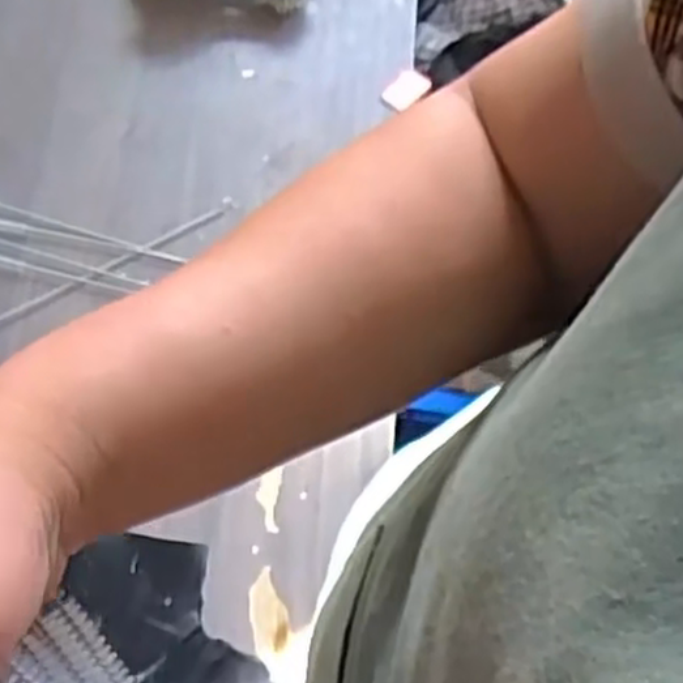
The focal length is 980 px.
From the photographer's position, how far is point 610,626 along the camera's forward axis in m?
0.150

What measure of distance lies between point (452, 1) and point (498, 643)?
913 mm

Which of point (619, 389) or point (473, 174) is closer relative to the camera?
point (619, 389)

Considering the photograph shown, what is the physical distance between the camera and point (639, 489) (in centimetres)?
15.7

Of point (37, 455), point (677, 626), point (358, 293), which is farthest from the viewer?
point (358, 293)

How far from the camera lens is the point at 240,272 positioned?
28.3cm

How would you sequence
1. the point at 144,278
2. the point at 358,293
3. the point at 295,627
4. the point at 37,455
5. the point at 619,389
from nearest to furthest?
the point at 619,389, the point at 37,455, the point at 358,293, the point at 295,627, the point at 144,278

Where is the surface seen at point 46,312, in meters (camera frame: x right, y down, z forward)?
(-0.191, -0.019, 0.616)

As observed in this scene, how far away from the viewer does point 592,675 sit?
14.9cm

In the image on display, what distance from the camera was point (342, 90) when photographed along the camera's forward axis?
72.6 centimetres

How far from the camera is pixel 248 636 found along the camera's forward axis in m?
0.554

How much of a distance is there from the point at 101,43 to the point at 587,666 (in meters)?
0.660

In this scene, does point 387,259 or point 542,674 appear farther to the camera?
point 387,259

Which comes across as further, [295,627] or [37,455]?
[295,627]

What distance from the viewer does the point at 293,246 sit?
11.41 inches

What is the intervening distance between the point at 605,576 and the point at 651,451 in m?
0.021

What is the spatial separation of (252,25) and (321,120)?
0.325 feet

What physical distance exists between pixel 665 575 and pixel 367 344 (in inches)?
6.37

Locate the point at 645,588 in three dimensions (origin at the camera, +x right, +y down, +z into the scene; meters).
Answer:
(0.045, 0.037, 0.150)

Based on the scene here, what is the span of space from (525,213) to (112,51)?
49.0 centimetres

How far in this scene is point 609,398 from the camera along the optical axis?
0.575ft

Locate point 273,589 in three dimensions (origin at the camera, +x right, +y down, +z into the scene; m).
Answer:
(-0.040, 0.145, 0.566)

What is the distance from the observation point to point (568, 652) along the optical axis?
6.02 inches
